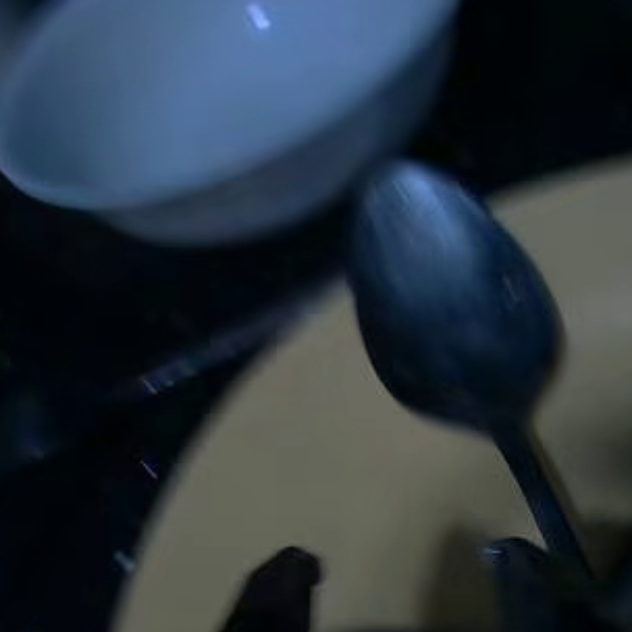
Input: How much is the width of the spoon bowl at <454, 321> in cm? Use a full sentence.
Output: The spoon bowl at <454, 321> is approximately 4.7 centimeters in width.
